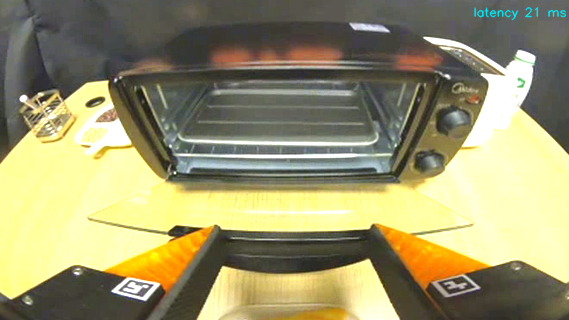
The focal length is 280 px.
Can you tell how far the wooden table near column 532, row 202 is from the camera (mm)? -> 323mm
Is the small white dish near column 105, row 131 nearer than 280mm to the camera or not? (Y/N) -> N
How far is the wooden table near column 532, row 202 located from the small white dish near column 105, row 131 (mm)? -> 770mm
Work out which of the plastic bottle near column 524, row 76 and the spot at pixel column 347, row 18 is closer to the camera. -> the plastic bottle near column 524, row 76
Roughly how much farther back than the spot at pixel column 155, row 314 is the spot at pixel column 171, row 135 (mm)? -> 261mm
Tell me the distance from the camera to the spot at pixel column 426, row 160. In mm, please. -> 276mm
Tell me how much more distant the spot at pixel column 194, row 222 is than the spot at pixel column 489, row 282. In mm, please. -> 265mm
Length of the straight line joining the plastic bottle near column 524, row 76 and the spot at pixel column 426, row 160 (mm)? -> 337mm
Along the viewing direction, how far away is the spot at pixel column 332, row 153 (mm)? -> 330mm
